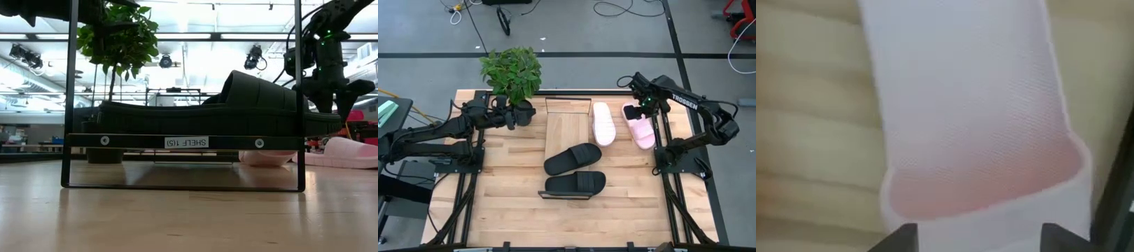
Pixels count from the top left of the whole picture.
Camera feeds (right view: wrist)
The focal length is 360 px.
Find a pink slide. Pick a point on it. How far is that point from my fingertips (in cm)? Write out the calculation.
Where the fingertips would meet: pixel (984, 234), depth: about 10.9 cm
Pink slide: pixel (970, 115), depth: about 18.0 cm
Forward = object depth - fingertip depth = 18.0 - 10.9 = 7.1 cm
Right of the fingertips: about 0.0 cm
Down from the fingertips: about -4.7 cm
Straight-line distance = sqrt(forward^2 + right^2 + down^2) = sqrt(7.1^2 + 0.0^2 + (-4.7)^2) = 8.5 cm
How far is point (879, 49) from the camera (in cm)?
16.7
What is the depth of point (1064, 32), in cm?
19.9
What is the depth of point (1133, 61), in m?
0.207
